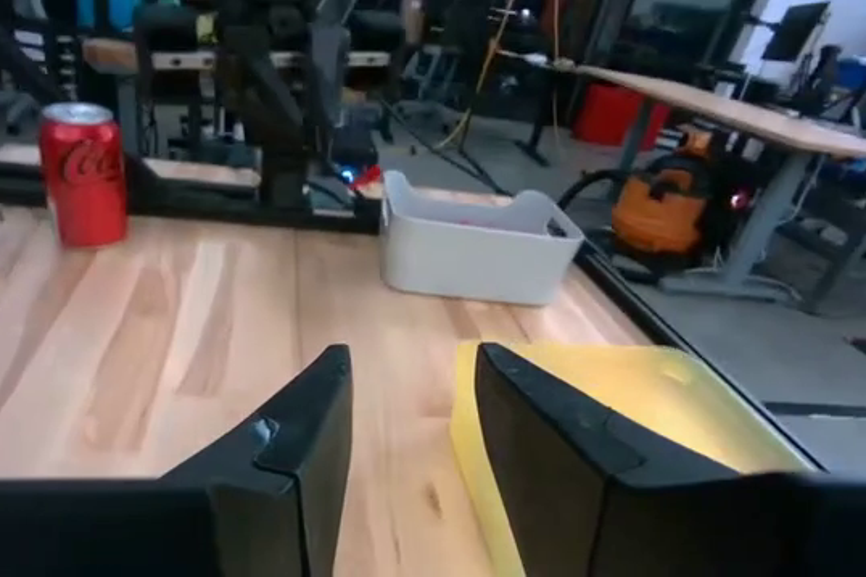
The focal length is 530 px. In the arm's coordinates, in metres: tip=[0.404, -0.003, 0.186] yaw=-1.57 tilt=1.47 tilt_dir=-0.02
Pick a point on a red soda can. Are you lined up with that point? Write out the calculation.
Red soda can: at (82, 150)
Spot straight below the gripper: below the picture
Error right in the picture ≈ -0.251 m
Error up in the picture ≈ 0.353 m
Picture right, in the arm's axes = (cos(yaw), sin(yaw)) = (cos(-1.57), sin(-1.57)) = (0.001, -1.000)
Picture up, in the arm's axes = (-sin(yaw), cos(yaw)) = (1.000, 0.001)
Move = error right · picture right + error up · picture up = -0.251 · (0.001, -1.000) + 0.353 · (1.000, 0.001) = (0.353, 0.251) m
Goal = tip + move = (0.404, -0.003) + (0.353, 0.251) = (0.757, 0.248) m
Length of the move = √(0.353² + 0.251²) = 0.433 m
Lined up (within 0.02 m)? 0.433 ≥ 0.02, so no
